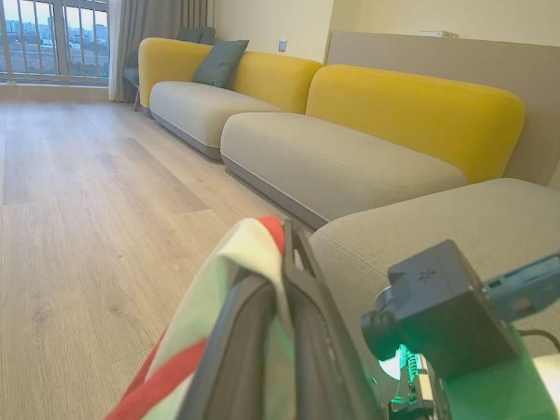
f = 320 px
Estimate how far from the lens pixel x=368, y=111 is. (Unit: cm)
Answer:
173.2 cm
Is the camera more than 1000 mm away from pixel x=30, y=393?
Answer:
No
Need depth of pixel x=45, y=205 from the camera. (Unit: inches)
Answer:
50.9 in
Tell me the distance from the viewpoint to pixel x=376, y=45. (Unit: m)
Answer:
1.947 m
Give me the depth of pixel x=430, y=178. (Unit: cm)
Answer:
113.7 cm
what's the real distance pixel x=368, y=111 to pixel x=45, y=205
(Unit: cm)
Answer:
158.3 cm
